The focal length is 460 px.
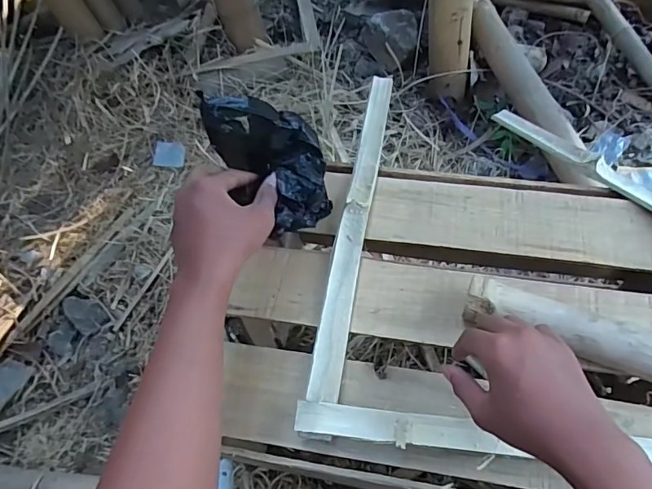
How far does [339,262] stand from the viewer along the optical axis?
52.4 cm

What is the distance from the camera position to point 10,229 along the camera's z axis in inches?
41.65

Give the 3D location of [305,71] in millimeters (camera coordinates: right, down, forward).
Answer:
(-50, -431, 1145)

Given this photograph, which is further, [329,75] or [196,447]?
[329,75]

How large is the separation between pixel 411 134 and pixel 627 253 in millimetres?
642

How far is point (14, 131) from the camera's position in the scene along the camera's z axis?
121.0cm

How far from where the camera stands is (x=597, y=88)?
40.97 inches

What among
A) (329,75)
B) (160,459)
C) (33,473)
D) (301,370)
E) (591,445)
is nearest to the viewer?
(591,445)

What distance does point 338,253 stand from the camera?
531 millimetres

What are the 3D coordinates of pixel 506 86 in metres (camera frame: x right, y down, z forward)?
(0.414, -0.361, 1.028)

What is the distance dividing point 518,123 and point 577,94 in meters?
0.531

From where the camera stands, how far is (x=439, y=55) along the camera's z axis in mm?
988

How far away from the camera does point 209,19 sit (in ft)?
4.004

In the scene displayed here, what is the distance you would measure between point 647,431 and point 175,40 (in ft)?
4.007

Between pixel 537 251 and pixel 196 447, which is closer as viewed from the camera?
pixel 196 447

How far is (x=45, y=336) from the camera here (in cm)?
93.9

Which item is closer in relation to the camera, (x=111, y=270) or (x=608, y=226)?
(x=608, y=226)

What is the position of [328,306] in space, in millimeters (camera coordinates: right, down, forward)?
(4, 67, 499)

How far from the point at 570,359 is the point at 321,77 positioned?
0.910m

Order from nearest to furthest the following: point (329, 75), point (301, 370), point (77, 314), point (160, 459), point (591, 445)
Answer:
point (591, 445)
point (160, 459)
point (301, 370)
point (77, 314)
point (329, 75)

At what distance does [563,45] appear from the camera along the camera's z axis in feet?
3.721

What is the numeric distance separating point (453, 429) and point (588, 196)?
32.7cm

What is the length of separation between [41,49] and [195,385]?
1470mm
